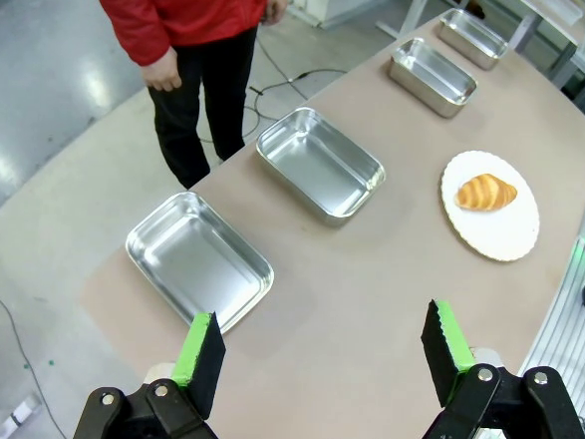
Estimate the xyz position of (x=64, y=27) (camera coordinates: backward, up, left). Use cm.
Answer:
(-195.9, 137.3, 163.6)

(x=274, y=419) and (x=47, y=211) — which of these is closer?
(x=274, y=419)

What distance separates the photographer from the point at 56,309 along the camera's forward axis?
4.150 ft

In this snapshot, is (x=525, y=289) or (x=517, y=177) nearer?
(x=525, y=289)

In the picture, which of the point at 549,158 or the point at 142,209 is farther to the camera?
the point at 142,209

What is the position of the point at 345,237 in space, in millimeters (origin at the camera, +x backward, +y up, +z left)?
(-548, -28, -81)

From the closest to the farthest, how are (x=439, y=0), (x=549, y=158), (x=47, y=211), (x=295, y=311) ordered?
(x=295, y=311) < (x=549, y=158) < (x=47, y=211) < (x=439, y=0)

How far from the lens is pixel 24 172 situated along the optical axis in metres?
1.50

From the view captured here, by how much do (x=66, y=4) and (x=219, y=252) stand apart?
2877mm

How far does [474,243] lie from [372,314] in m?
0.22

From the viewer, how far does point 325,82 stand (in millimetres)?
1893

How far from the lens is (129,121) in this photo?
1.68 metres

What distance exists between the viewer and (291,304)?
496 millimetres

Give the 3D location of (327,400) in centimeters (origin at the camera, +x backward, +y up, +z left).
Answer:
(-44.5, -24.4, -4.7)

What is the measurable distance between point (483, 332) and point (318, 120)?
439 mm

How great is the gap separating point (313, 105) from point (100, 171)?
1312 mm

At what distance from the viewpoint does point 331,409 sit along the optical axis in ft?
1.45

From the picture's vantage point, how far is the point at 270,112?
1.77 meters

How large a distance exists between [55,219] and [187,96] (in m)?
0.99

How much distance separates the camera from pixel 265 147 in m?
0.56

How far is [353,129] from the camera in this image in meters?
0.64

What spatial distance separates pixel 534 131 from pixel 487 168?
0.802 feet

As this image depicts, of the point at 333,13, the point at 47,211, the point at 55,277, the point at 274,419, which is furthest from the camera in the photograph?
the point at 333,13
